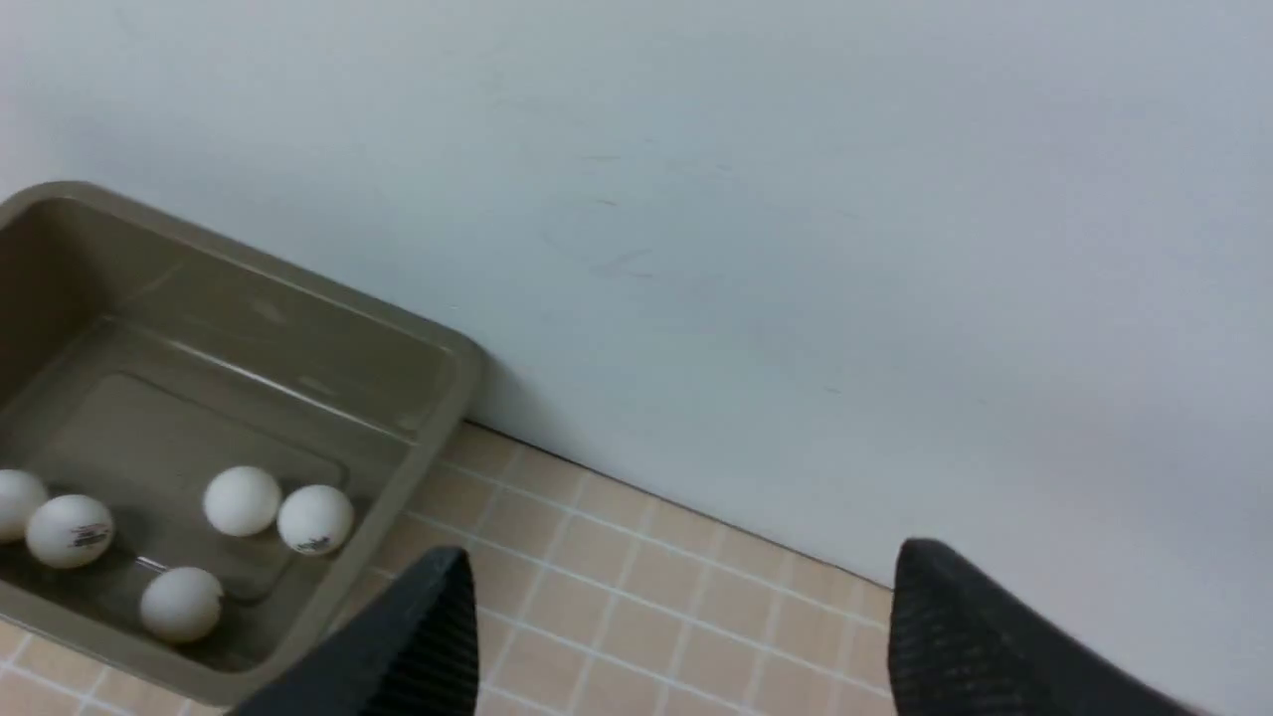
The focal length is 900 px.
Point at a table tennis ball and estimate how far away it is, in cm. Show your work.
Location: (315, 515)
Opposite edges: (299, 551), (331, 487)
Apparent size = sqrt((331 - 299)^2 + (551 - 487)^2) = 72 px
Actual size: about 3.8 cm
Depth = focal length * actual size / apparent size = 900 * 3.8 / 72 = 47.5 cm
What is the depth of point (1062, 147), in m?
0.303
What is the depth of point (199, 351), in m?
0.590
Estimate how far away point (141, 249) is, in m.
0.539
